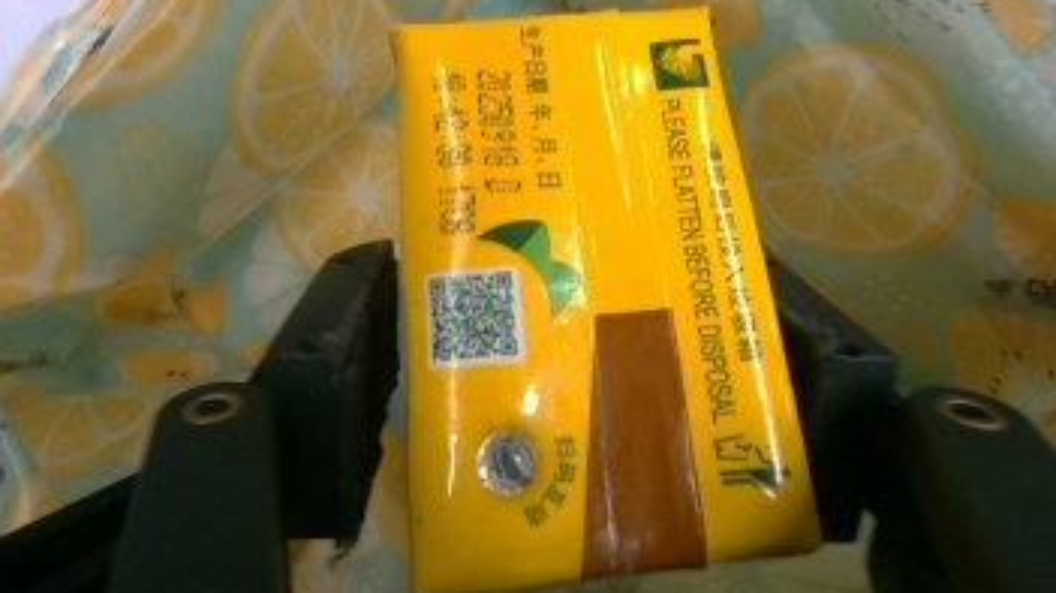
How much is the width of the yellow drink carton at (x=609, y=453)? Report lengths in centimeters. Roughly is fine. -> 4
real length of the yellow drink carton at (x=609, y=453)? Report lengths in centimeters. Roughly is fine. -> 6
What is the Euclidean distance between the cloth at (x=88, y=287) and the yellow drink carton at (x=609, y=453)? Report lengths in centimeters. Roughly is fine. -> 9
